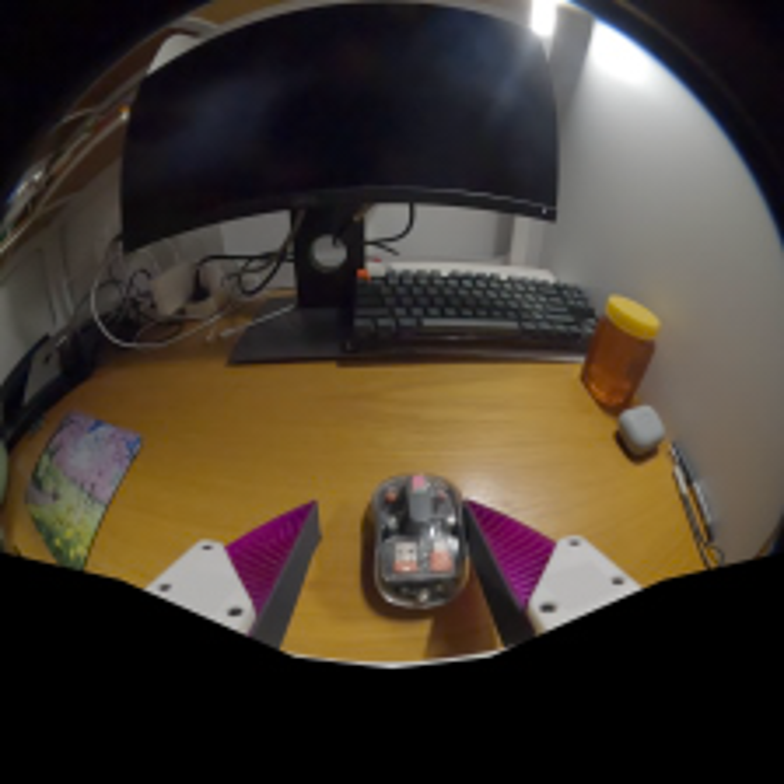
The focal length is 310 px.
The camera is 20 centimeters above the table.
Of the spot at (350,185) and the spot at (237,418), the spot at (237,418) is lower.
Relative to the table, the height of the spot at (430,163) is 22 centimeters.
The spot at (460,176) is 21 centimeters above the table.
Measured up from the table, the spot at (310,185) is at 20 centimeters.
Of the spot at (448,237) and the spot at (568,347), the spot at (448,237) is higher.
